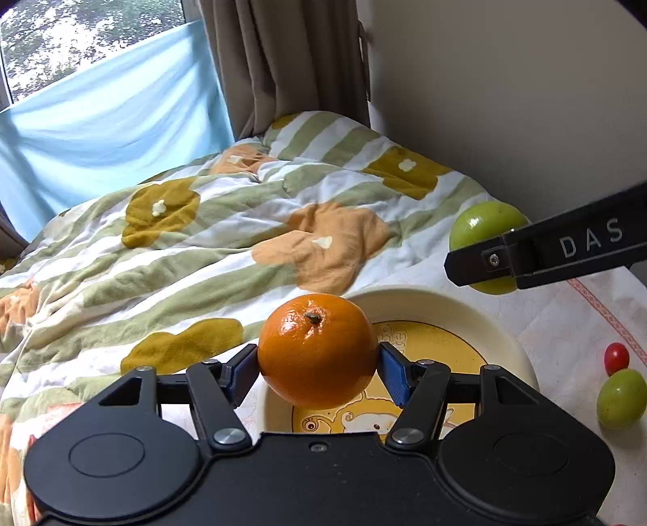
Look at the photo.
Determine whether the spot at pixel (100, 318) or the spot at pixel (375, 455) is closer to the camera.
spot at pixel (375, 455)
What's the camera depth reading for the spot at pixel (427, 130) (mm)? Leave out the unit.
984
what is distance of the spot at pixel (413, 166) to the camera
Answer in mm. Leave out the unit.
760
Is the spot at pixel (201, 86) farther from the camera than the spot at pixel (445, 174), or is it the other way around?
spot at pixel (201, 86)
Estimate the camera's range to the spot at pixel (369, 198). Answer in mm. Leave out the unit.
677
